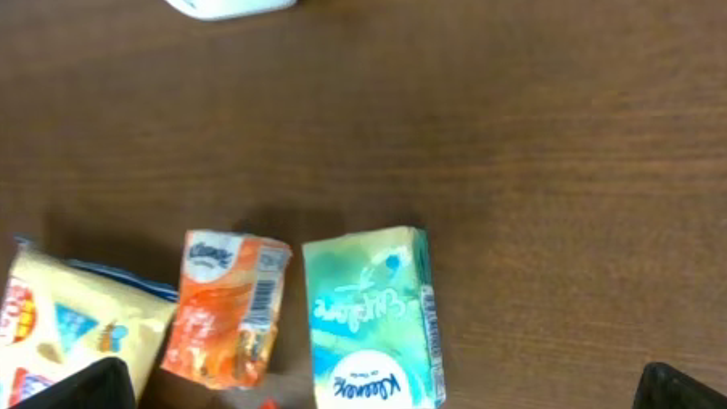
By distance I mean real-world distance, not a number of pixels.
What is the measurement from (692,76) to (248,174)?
221mm

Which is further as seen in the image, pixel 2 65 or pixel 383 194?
pixel 2 65

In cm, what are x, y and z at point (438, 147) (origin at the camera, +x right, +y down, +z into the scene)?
(3.6, -2.7, 24.6)

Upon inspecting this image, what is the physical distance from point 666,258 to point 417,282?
0.10 metres

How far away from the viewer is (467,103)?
24.3cm

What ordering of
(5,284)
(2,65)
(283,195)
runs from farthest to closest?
(2,65)
(5,284)
(283,195)

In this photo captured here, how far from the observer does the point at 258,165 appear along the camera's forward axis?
0.30m

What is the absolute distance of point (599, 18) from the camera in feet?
0.72

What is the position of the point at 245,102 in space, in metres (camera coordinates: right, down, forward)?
(-0.069, -0.060, 0.308)

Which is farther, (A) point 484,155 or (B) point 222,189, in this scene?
(B) point 222,189

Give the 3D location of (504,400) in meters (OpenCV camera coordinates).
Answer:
(0.058, 0.081, 0.215)

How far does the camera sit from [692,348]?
0.613 ft

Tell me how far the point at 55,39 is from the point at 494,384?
0.41 m

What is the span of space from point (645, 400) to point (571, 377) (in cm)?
12.3

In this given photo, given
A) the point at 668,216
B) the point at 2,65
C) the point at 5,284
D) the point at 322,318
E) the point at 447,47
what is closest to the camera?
the point at 668,216

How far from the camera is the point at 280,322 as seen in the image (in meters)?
0.27

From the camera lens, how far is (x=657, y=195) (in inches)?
7.86

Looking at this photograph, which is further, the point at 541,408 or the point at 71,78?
the point at 71,78

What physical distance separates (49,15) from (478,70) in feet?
1.19

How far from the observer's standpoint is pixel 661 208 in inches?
7.81

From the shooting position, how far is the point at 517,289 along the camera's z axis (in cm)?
21.9

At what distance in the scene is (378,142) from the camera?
10.31 inches

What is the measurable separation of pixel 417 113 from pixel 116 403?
7.60 inches
